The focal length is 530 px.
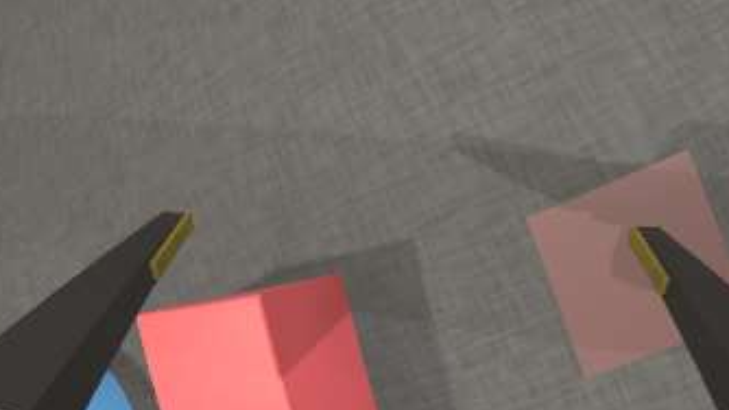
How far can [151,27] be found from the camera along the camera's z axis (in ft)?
0.836

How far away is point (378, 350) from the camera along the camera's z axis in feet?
0.670

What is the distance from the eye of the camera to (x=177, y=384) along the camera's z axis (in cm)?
17.0

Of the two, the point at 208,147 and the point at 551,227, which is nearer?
the point at 551,227

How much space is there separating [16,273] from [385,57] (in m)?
0.286

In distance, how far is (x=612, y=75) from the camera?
16.9 centimetres

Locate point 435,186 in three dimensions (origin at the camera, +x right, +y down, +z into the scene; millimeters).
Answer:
(26, -7, 195)

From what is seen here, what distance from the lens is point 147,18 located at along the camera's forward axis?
0.842ft

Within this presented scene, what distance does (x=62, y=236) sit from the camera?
0.282 metres

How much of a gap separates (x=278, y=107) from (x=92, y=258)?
144 mm

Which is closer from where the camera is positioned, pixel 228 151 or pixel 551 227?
pixel 551 227

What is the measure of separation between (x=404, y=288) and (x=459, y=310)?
2.2 cm

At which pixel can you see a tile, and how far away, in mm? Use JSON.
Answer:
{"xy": [607, 269], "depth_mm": 169}

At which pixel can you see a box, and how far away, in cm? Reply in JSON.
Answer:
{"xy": [267, 380], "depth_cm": 15.5}

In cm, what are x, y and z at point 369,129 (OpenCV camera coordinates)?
(0.2, -2.9, 20.5)

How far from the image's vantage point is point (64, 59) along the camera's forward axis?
0.286 meters

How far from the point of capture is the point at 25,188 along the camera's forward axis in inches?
11.83
